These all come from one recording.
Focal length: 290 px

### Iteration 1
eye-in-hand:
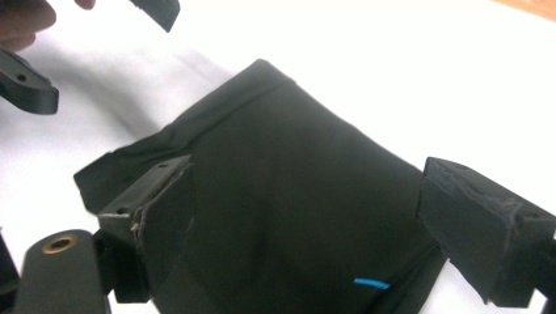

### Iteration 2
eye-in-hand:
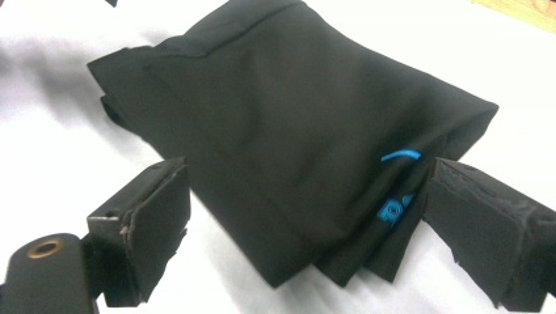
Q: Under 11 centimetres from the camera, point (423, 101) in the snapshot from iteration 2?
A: nope
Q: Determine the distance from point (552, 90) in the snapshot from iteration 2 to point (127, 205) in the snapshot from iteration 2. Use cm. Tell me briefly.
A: Best guess: 26.9 centimetres.
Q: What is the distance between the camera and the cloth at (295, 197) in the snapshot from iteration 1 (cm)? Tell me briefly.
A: 19.8 centimetres from the camera.
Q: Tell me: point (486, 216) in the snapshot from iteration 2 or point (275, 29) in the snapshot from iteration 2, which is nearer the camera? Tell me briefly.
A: Looks like point (486, 216) in the snapshot from iteration 2.
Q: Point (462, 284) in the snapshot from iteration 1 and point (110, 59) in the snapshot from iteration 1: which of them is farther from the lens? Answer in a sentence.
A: The more distant is point (110, 59) in the snapshot from iteration 1.
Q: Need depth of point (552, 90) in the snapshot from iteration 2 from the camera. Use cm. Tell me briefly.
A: About 19.8 centimetres.
